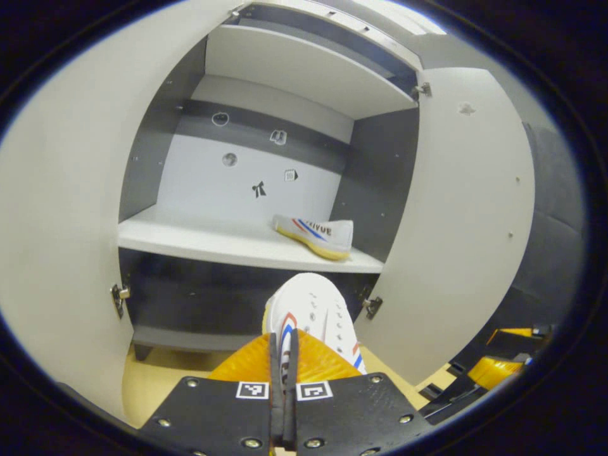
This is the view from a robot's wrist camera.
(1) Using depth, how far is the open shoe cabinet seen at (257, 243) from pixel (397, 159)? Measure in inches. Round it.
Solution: 16 in
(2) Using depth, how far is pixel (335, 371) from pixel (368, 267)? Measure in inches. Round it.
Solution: 14 in
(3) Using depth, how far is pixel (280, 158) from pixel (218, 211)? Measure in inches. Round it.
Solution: 9 in
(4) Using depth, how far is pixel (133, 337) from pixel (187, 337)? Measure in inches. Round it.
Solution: 5 in
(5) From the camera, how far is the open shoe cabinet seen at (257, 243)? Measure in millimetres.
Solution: 366 mm
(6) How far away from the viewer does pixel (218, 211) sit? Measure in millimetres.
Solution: 503 mm
